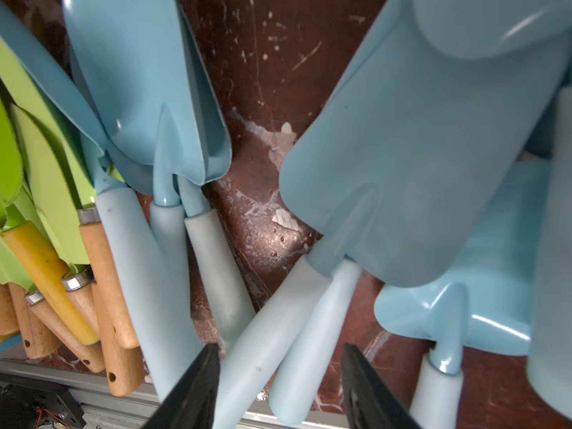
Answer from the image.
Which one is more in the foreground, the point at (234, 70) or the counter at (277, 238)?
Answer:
The point at (234, 70).
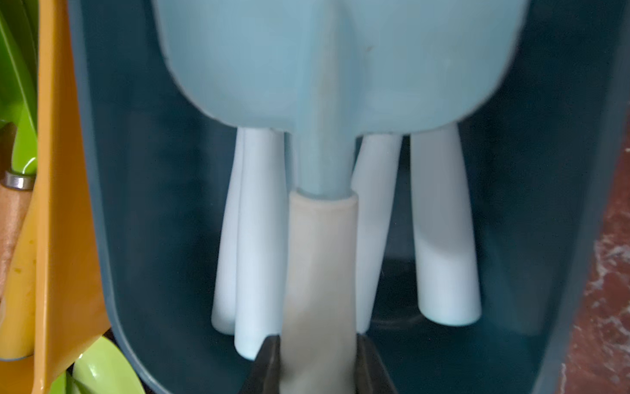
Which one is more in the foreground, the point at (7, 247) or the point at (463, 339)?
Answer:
The point at (463, 339).
